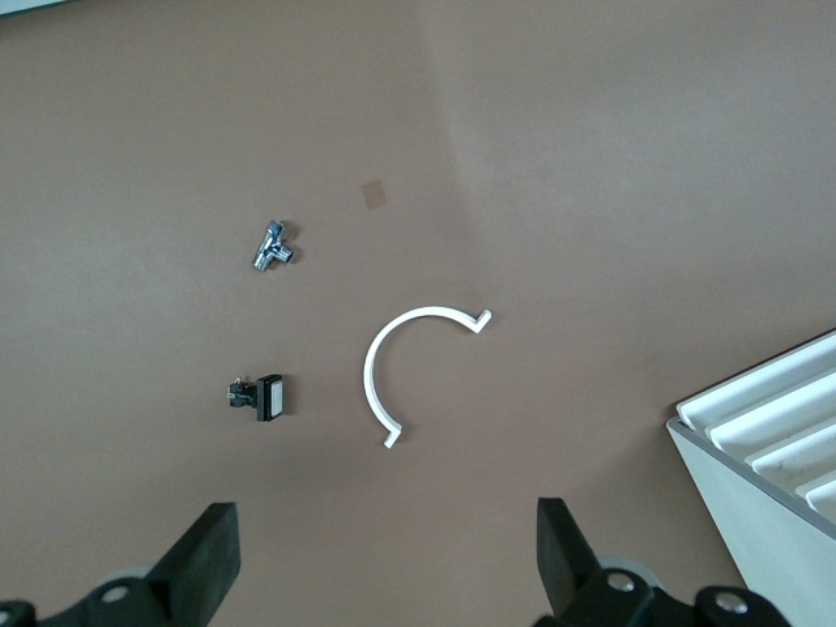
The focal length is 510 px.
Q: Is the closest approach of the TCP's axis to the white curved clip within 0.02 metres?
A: No.
